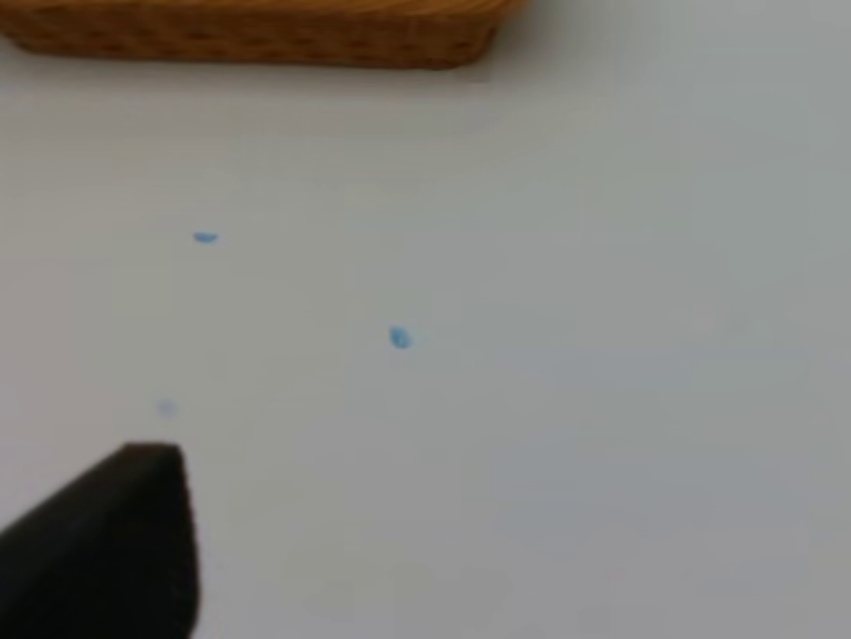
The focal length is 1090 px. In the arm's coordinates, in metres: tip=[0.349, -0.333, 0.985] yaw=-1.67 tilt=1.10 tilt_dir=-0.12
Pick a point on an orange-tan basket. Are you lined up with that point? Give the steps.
Orange-tan basket: pixel (267, 15)
Where the gripper would land, going straight down: below the image
Error right in the image ≈ -0.138 m
Error up in the image ≈ 0.341 m
Image right, in the arm's axes = (cos(yaw), sin(yaw)) = (cos(-1.67), sin(-1.67)) = (-0.099, -0.995)
Image up, in the arm's axes = (-sin(yaw), cos(yaw)) = (0.995, -0.099)
Move = error right * image right + error up * image up = -0.138 * (-0.099, -0.995) + 0.341 * (0.995, -0.099) = (0.353, 0.104) m
Goal = tip + move = (0.349, -0.333) + (0.353, 0.104) = (0.702, -0.229) m
Length of the move = sqrt(0.353^2 + 0.104^2) = 0.368 m
Lined up (within 0.02 m)? 0.368 >= 0.02, so no
